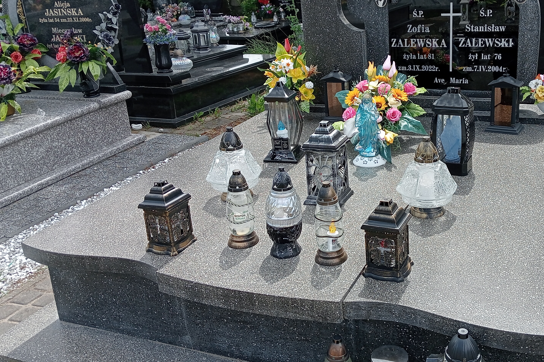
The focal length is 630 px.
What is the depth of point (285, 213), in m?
2.17
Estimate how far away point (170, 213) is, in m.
2.25
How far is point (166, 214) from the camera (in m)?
2.25
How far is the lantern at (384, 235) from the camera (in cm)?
192.7
